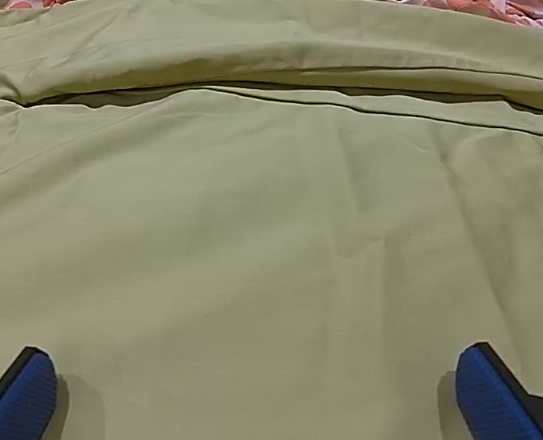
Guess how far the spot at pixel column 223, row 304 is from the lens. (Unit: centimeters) Its depth is about 13.0 cm.
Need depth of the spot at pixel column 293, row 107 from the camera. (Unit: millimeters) 222 mm.
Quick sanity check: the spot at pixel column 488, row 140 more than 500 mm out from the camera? No.
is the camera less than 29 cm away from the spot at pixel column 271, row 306 Yes.
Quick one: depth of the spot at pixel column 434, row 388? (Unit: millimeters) About 110 mm.
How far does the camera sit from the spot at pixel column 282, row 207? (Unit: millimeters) I'd estimate 164 mm.
